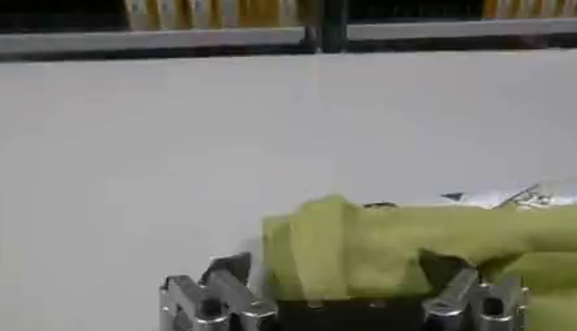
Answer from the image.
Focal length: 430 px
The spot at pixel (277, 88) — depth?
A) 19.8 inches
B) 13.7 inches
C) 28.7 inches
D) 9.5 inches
A
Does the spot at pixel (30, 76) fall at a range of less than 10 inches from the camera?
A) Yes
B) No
B
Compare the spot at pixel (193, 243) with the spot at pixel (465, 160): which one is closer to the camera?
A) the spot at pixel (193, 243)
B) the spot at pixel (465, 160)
A
